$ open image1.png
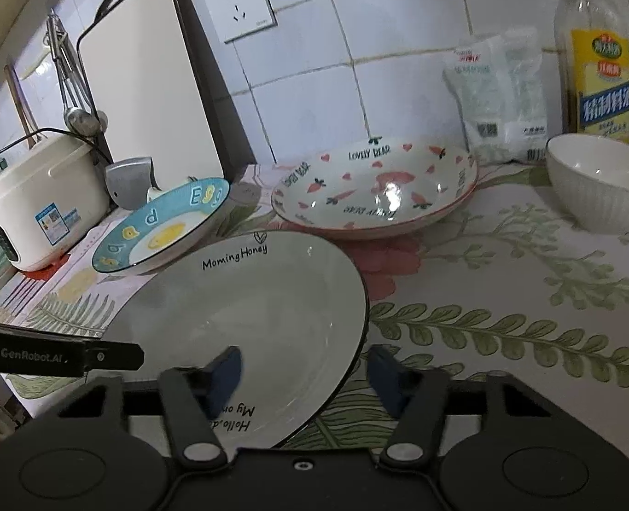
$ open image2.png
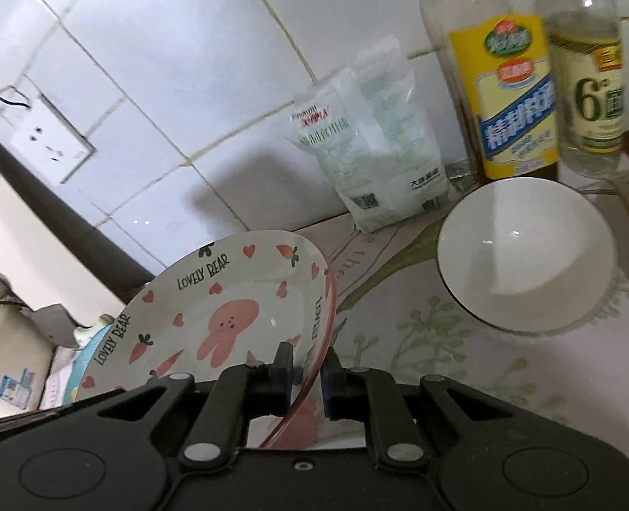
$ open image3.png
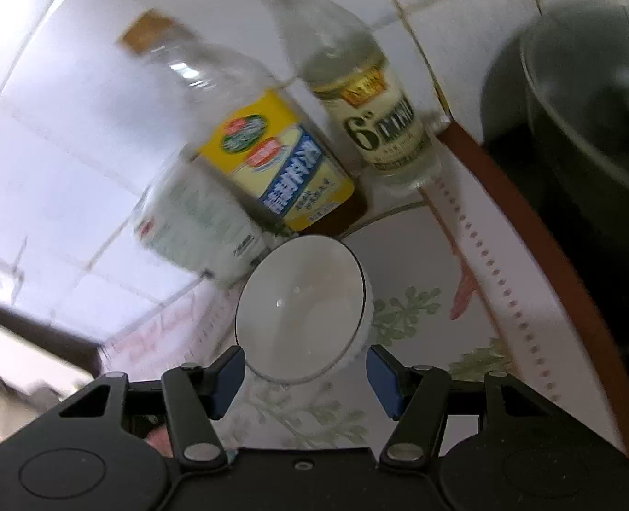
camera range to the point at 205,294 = 42 cm.
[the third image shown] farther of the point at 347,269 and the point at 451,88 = The point at 451,88.
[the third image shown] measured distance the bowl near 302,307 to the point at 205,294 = 18 cm.
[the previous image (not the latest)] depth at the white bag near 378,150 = 26 cm.
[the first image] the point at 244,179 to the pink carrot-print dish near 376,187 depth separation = 14 cm.
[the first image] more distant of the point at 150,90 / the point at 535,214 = The point at 150,90.
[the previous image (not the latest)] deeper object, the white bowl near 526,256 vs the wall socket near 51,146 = The wall socket.
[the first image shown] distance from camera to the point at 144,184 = 54 cm.
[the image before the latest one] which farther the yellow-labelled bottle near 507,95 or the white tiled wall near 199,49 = The white tiled wall.
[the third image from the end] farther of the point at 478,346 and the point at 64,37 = The point at 64,37.
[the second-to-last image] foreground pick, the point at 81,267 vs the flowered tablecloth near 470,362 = The flowered tablecloth near 470,362.
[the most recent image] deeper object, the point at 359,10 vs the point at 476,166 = The point at 476,166.
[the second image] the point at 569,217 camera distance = 18 cm.
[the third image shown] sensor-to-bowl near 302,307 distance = 29 cm.
